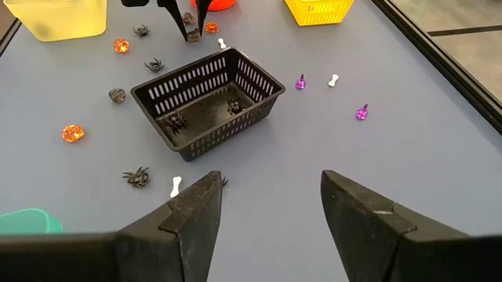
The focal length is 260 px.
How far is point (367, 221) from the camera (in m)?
0.07
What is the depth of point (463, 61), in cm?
182.9
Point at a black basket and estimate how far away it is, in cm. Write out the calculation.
Location: (209, 99)
Endpoints: (191, 62), (234, 135)
Size in the image = √((234 - 191)² + (135 - 62)²) = 85 px
Physical size ≈ 11.1 cm
Distance = focal length · physical size / size in the image = 260 · 11.1 / 85 = 34.0 cm
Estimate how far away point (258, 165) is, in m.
0.31
